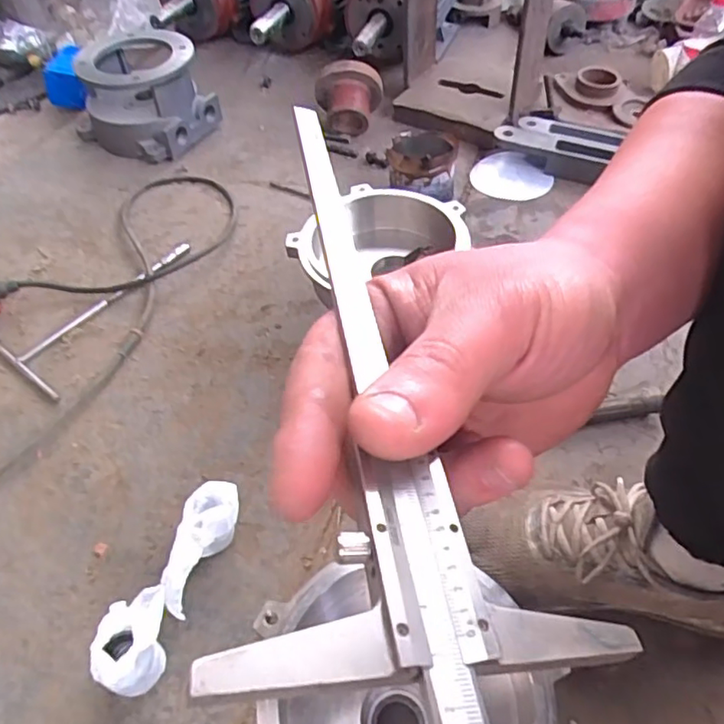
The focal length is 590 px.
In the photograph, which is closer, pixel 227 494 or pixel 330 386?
pixel 330 386

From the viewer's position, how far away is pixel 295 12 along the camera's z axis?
1115 millimetres

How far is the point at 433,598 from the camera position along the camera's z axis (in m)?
0.13

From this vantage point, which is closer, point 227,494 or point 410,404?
point 410,404

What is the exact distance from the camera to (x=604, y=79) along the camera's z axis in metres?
1.06

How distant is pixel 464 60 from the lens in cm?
112.9

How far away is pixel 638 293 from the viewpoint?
0.23 metres

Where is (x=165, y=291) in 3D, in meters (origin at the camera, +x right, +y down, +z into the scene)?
(-0.271, -0.097, 0.812)

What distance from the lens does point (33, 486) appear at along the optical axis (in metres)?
0.64

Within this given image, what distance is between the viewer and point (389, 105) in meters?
1.06

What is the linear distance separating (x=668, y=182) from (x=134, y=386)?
61.9 centimetres

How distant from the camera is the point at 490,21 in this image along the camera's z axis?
1.29m

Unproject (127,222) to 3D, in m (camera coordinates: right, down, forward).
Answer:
(-0.365, -0.217, 0.916)

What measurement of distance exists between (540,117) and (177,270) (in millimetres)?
638

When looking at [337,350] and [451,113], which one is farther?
[451,113]

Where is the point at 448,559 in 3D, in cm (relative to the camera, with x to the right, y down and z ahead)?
(2.0, 4.6, 13.8)

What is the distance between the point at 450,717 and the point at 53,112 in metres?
1.33

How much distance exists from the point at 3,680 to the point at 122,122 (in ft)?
2.72

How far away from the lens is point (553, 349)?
178 millimetres

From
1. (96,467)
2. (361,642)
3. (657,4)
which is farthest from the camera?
(657,4)

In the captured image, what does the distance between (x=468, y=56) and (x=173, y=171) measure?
61.6cm

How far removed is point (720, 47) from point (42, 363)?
0.75m

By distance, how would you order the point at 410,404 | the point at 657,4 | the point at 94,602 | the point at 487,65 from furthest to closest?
the point at 657,4 → the point at 487,65 → the point at 94,602 → the point at 410,404
